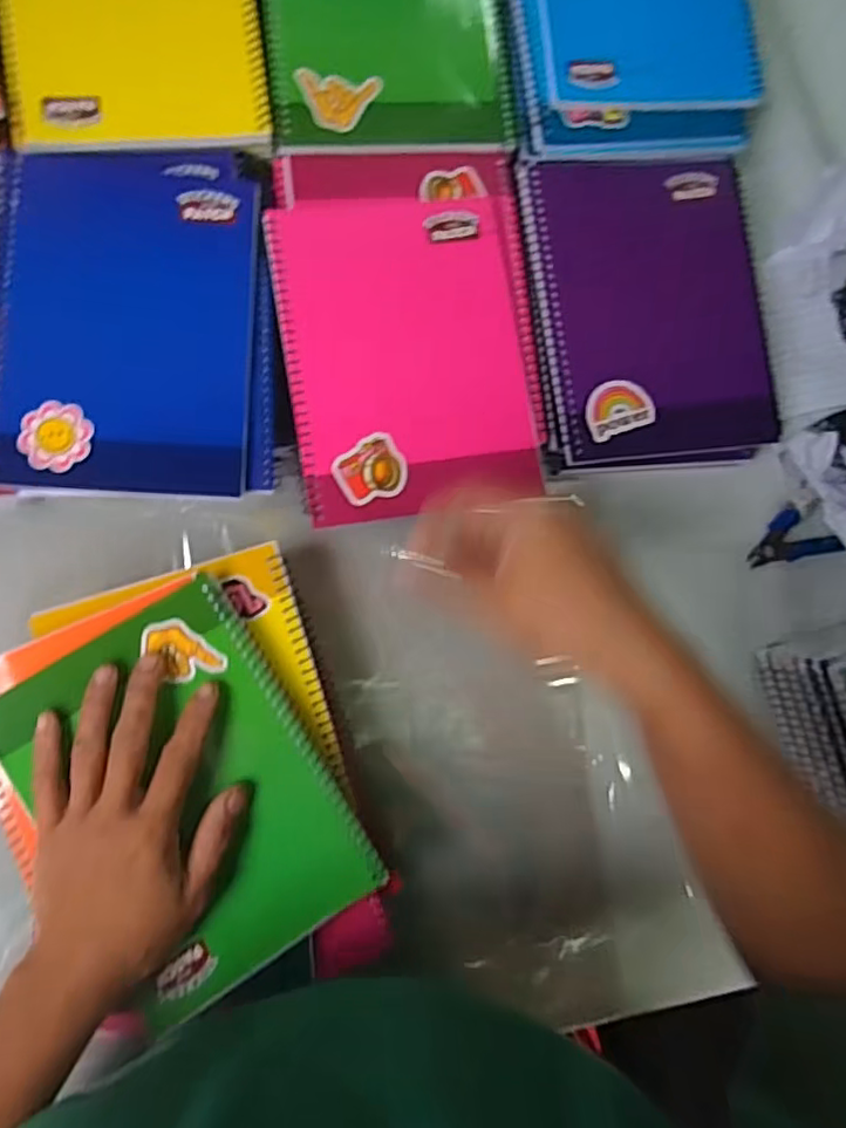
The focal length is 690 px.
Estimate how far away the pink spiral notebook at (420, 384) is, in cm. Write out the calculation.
Edges: (364, 200), (412, 515)
Actual size ≈ 19.7 cm
Size in the image = √((412 − 364)² + (515 − 200)²) = 319 px
Distance = focal length × actual size / size in the image = 690 × 19.7 / 319 = 42.6 cm
